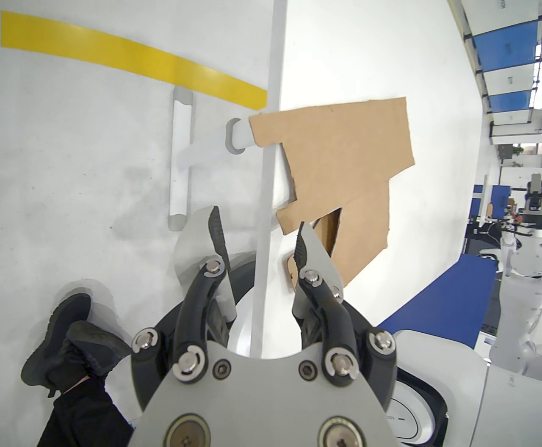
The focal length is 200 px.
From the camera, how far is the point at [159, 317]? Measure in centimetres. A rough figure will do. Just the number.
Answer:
77
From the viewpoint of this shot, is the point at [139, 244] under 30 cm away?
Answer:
no
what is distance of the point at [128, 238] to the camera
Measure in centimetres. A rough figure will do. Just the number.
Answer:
66
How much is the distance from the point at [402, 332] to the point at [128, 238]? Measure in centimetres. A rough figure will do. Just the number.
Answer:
87
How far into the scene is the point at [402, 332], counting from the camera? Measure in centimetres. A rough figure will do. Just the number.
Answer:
52
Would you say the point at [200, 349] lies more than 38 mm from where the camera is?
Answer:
yes
